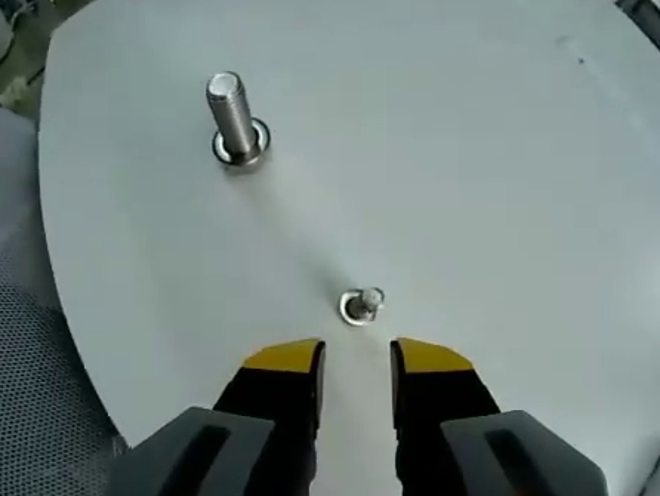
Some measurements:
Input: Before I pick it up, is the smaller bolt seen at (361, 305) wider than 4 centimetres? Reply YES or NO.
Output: NO
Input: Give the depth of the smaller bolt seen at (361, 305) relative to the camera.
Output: 16.7 centimetres
